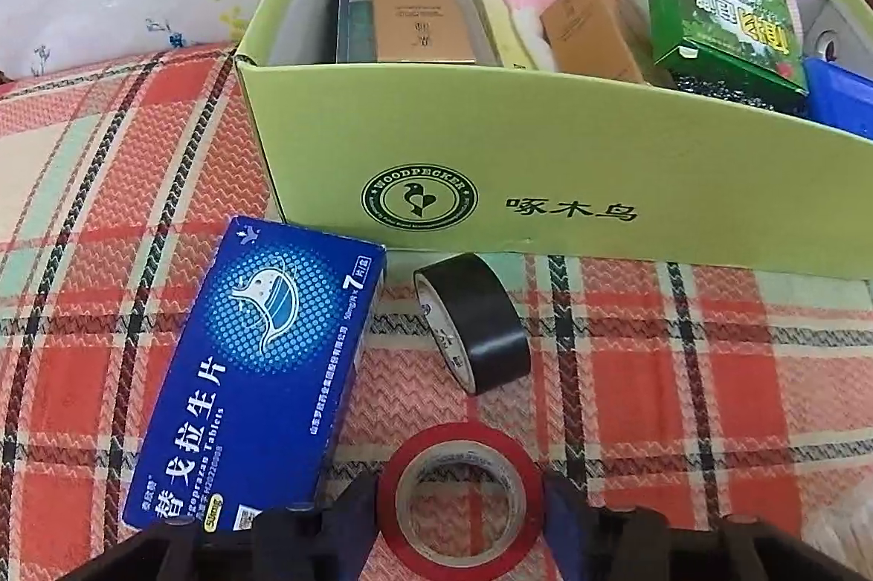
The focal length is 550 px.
Where should a robot be, right or left of the green packet at pixel column 718, row 9, to pull it away from the side edge of the picture it's nearest?
Answer: left
If this photo were mirrored by mistake, on which side of the black tape roll at pixel column 470, row 314 would the green packet at pixel column 718, row 9 appear, left or right?
Answer: left
When a scanner sweeps this picture from top to bottom, does it reach the green packet at pixel column 718, row 9 earlier than the red tape roll at pixel column 499, row 455?
Answer: yes
Suppose you tipped the photo onto its side so its top edge faced right. Which of the black tape roll at pixel column 470, row 314 or the green packet at pixel column 718, row 9 would sit nearer the right edge?
Answer: the green packet
